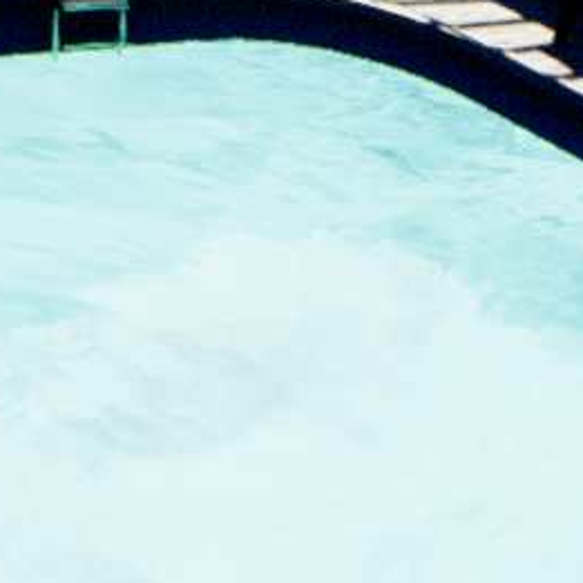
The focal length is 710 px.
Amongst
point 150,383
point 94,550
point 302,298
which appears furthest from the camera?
point 302,298

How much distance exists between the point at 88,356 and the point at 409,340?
10.4ft

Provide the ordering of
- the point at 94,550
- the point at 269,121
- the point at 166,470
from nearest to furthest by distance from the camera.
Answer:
the point at 94,550 < the point at 166,470 < the point at 269,121

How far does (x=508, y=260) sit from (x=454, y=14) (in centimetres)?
346

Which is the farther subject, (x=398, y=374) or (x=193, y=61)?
(x=193, y=61)

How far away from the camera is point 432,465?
6388 millimetres

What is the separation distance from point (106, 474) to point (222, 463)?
0.86m

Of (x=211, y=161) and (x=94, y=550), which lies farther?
(x=211, y=161)

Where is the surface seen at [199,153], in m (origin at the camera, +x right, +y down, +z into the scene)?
(-1.07, -1.75, 9.36)

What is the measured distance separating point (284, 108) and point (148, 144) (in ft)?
6.12

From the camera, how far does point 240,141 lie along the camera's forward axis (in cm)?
960

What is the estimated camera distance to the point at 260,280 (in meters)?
8.15

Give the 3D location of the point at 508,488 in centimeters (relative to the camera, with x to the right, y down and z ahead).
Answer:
(199, 180, 630)

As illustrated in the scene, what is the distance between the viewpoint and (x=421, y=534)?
5792 millimetres

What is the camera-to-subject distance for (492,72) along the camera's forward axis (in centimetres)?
847

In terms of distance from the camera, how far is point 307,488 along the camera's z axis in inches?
237

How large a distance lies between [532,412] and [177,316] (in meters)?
3.74

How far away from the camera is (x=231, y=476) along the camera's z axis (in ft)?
19.7

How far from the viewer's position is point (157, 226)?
8.61 metres

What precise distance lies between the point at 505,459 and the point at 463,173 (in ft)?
13.7

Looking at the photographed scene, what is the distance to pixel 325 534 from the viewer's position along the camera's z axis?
224 inches

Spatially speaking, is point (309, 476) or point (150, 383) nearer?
point (309, 476)

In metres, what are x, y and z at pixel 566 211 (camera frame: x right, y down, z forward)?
(3.41, -1.00, 8.35)
